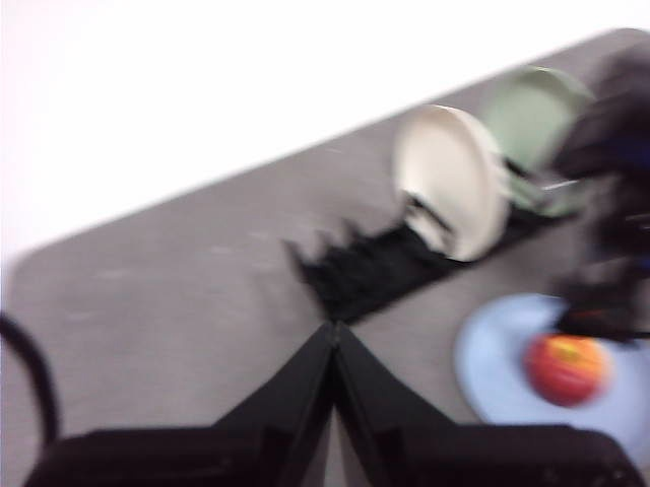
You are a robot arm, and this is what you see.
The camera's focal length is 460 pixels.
larger camera distance the spot at <58, 332> or the spot at <569, 51> = spot at <569, 51>
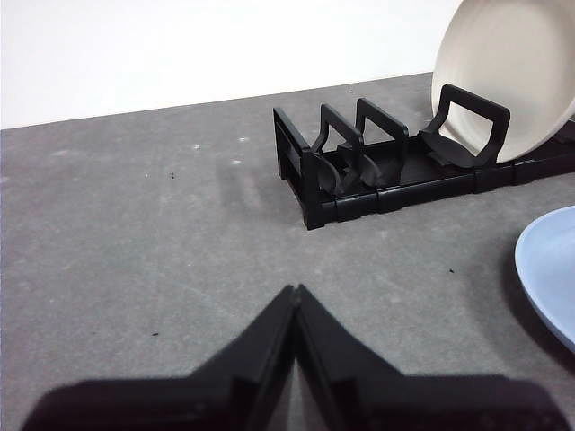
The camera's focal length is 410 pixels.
larger camera distance the spot at <456, 166> or the spot at <93, 291> = spot at <456, 166>
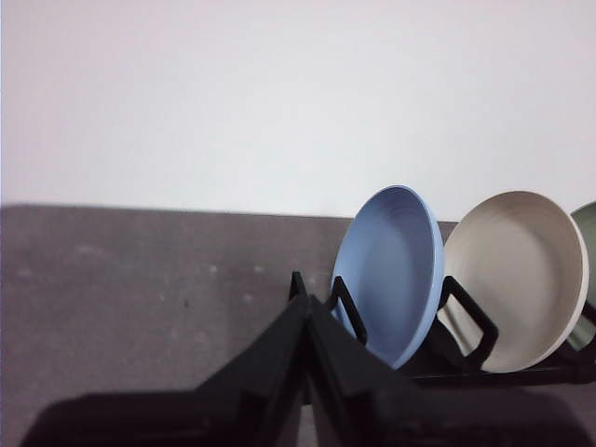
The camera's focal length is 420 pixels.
larger camera distance the spot at <8, 55> or the spot at <98, 382> = spot at <8, 55>
